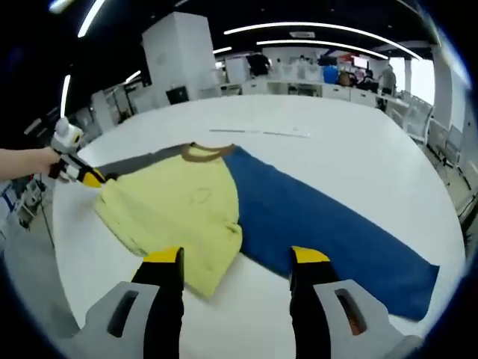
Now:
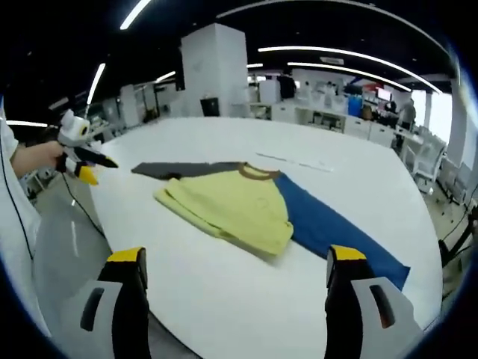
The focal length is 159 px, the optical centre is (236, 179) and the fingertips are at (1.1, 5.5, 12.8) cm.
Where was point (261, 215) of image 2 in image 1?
[196, 215]
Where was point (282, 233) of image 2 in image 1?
[220, 248]
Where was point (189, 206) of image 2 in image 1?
[116, 215]
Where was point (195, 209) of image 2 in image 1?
[121, 218]
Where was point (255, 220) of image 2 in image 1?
[183, 225]
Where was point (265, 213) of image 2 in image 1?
[204, 211]
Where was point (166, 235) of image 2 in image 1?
[94, 255]
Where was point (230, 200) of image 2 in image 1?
[160, 196]
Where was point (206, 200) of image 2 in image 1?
[132, 203]
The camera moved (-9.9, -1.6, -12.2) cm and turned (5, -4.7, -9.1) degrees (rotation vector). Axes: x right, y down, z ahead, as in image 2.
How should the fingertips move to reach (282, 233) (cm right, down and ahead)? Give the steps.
In image 1: (220, 248)
Lens distortion: too large to triangulate
Depth by eye ≈ 26.0 cm
Right of the camera ≈ 8.2 cm
Down from the camera ≈ 9.5 cm
Offset = (right, down, depth) − fingertips = (8.2, 9.5, 26.0) − (1.1, 5.5, 12.8) = (7.1, 4.0, 13.2) cm
If I closed now, would that point be between the fingertips? no
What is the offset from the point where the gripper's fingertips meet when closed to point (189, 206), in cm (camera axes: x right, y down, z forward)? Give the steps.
In image 1: (116, 215)
Lens distortion: too large to triangulate
Depth by eye ≈ 35.9 cm
Right of the camera ≈ -11.0 cm
Down from the camera ≈ 6.3 cm
Offset = (right, down, depth) − fingertips = (-11.0, 6.3, 35.9) − (1.1, 5.5, 12.8) = (-12.1, 0.8, 23.1) cm
If I closed now, would that point be between the fingertips? no
